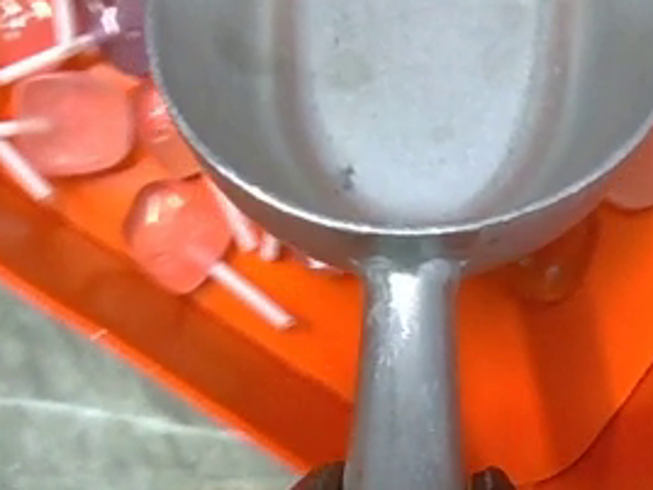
Now determine: the surface at (344, 191) or the surface at (96, 391), which is farther from the camera? Reply in plain English.
For the surface at (344, 191) versus the surface at (96, 391), the deeper object is the surface at (96, 391).
How far is the surface at (23, 352) from me, looking through this camera? Reply in plain English.
The range from the camera to the surface at (23, 352) is 222 mm.
What's the depth of the surface at (149, 483) in this frame? Reply in plain English.
The depth of the surface at (149, 483) is 221 mm.
Give me the range from the camera to the surface at (23, 25). Reply in plain English.
In camera coordinates, the surface at (23, 25) has a depth of 202 mm.
